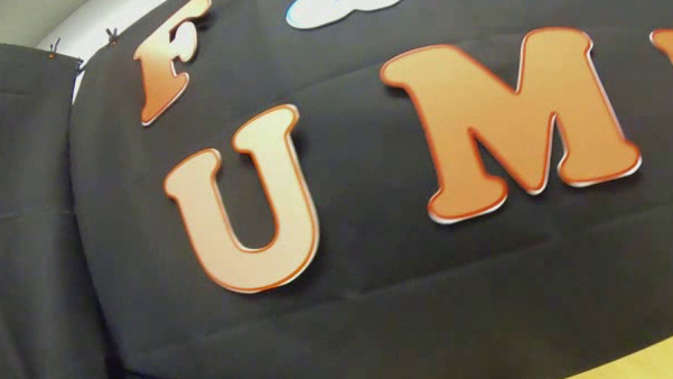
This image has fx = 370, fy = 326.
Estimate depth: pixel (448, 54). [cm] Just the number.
54.3
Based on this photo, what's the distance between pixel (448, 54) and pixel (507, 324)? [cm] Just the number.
52.5
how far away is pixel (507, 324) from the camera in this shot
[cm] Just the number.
50.0
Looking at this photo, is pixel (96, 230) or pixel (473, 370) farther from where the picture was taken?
pixel (96, 230)
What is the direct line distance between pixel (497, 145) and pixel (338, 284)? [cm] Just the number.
36.0
